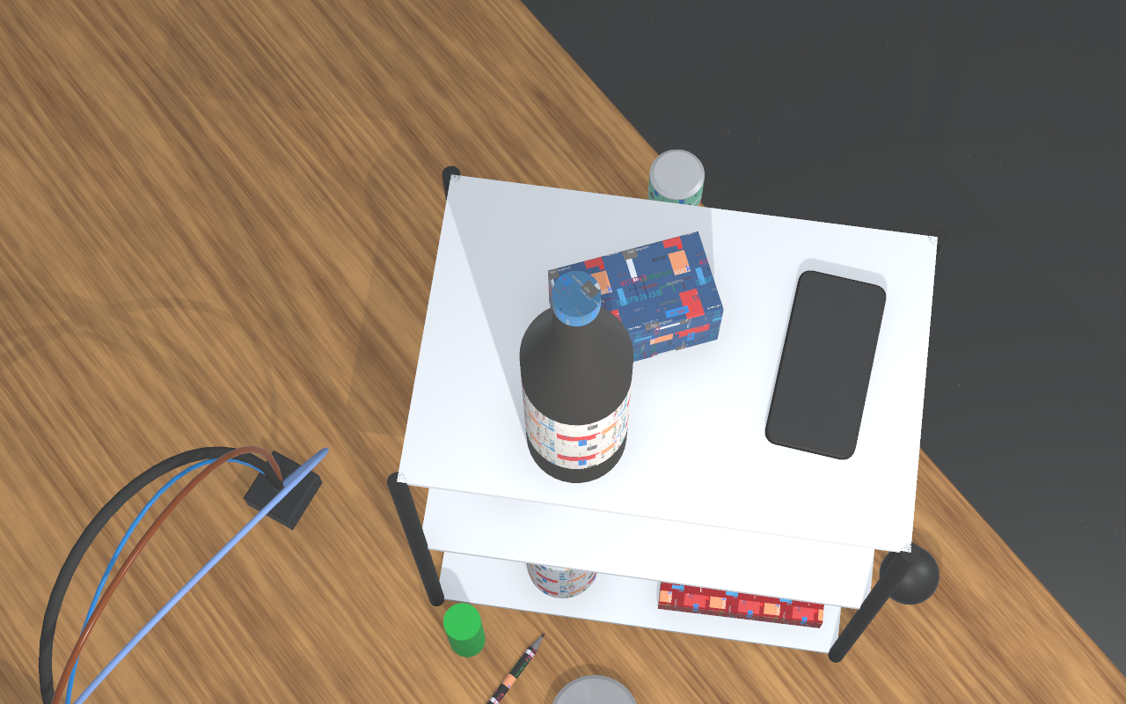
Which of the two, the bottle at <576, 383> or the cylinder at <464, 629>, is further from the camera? The cylinder.
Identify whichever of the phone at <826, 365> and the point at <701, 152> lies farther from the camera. The point at <701, 152>.
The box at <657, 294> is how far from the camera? Around 1.41 meters.
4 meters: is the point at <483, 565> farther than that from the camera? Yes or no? No.
